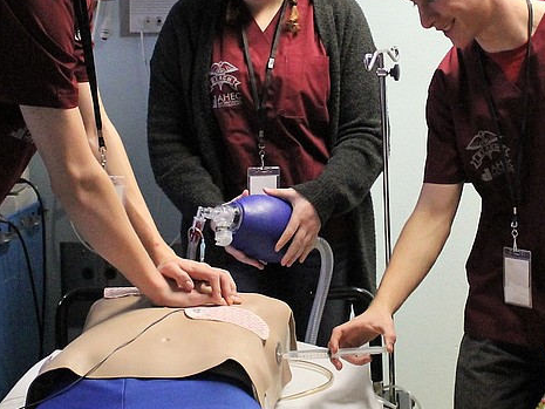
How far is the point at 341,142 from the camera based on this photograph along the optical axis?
237 cm

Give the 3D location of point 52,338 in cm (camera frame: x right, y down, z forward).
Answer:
(-64, 39, 316)

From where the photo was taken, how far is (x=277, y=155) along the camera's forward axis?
2.38m

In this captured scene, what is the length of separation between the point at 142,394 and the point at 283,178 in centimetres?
80

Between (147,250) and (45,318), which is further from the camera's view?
(45,318)

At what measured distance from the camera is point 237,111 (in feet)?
7.85

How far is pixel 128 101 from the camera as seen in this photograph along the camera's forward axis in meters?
3.09

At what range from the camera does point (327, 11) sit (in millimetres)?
2418

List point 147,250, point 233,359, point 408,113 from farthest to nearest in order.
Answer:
point 408,113 → point 147,250 → point 233,359

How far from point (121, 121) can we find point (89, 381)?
57.4 inches

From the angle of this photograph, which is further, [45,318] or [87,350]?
[45,318]

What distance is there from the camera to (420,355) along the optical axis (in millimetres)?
3068

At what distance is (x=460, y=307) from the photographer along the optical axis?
3.04 m

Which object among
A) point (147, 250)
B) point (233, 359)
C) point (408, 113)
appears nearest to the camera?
point (233, 359)

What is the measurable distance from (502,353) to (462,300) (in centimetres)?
112

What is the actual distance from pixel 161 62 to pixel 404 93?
835 mm

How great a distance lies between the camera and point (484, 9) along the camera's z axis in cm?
189

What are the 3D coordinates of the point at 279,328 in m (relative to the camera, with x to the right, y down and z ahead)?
(0.02, 0.24, 2.01)

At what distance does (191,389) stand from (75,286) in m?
1.43

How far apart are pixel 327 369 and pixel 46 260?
1283 mm

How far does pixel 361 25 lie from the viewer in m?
2.45

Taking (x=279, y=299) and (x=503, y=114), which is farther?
(x=279, y=299)

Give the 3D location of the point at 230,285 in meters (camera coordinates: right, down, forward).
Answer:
(-0.08, 0.16, 2.03)
